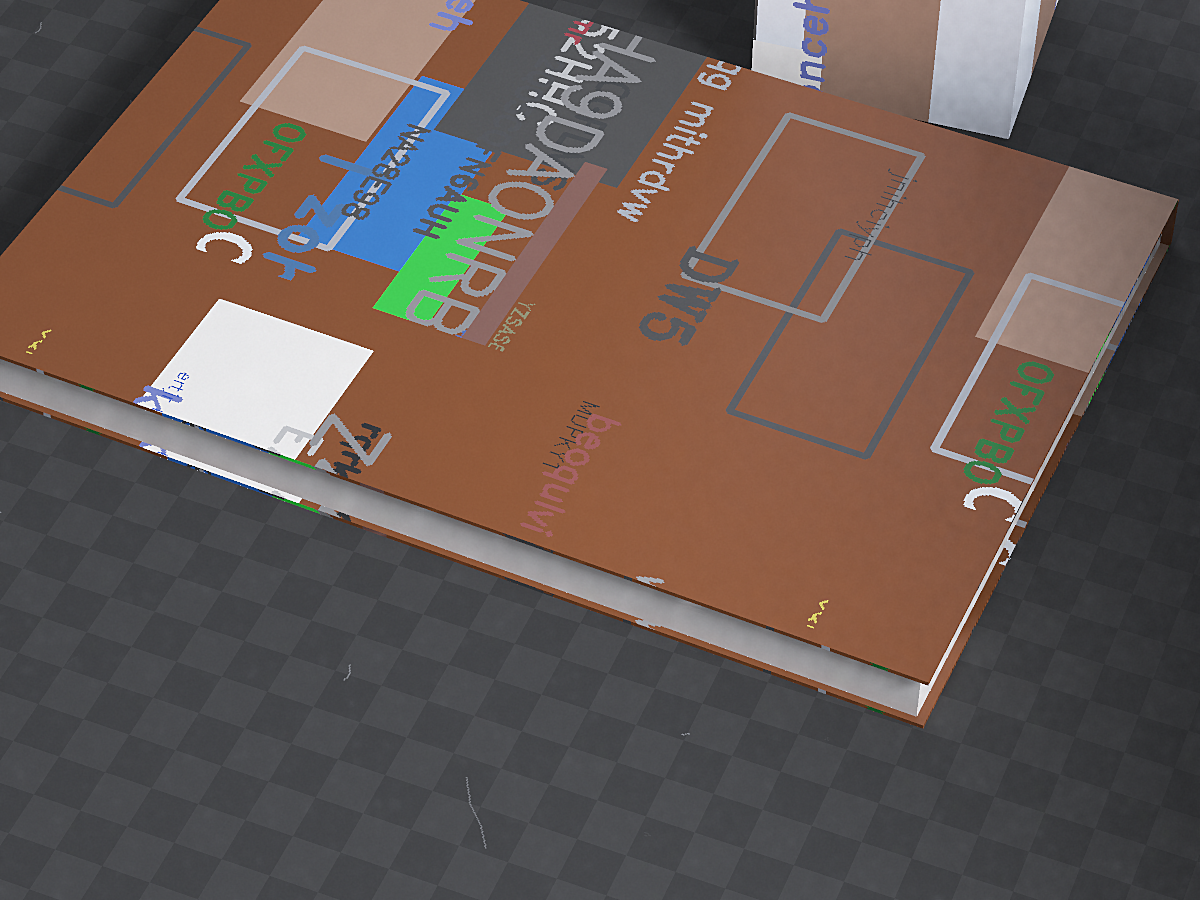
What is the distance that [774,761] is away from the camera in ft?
2.176

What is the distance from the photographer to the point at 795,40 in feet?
2.583

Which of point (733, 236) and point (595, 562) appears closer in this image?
point (595, 562)

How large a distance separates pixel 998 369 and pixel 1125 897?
0.417 ft

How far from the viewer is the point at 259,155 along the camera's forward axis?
2.501 feet

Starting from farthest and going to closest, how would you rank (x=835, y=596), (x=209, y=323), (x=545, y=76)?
1. (x=545, y=76)
2. (x=209, y=323)
3. (x=835, y=596)

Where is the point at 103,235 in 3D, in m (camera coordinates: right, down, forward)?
(-0.108, -0.047, 0.744)

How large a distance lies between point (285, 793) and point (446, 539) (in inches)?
2.70

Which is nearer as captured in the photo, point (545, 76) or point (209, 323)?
point (209, 323)

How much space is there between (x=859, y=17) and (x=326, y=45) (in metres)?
0.123

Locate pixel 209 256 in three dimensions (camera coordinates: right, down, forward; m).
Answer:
(-0.084, -0.042, 0.740)

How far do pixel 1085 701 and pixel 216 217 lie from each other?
21.9cm

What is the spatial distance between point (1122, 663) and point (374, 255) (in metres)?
0.184

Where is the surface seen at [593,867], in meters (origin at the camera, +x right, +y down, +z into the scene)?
(-0.001, 0.079, 0.646)

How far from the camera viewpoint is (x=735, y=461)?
69.9cm

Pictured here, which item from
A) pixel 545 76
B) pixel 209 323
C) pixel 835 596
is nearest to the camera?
pixel 835 596

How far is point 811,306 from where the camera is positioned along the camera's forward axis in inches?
28.76

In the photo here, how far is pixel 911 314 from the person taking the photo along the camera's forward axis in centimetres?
72.9

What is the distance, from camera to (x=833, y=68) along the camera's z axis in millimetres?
790

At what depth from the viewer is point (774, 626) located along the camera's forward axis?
2.193ft

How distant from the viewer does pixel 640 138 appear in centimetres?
76.7

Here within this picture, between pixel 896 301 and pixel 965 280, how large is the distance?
0.017 metres

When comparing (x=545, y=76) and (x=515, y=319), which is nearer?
(x=515, y=319)
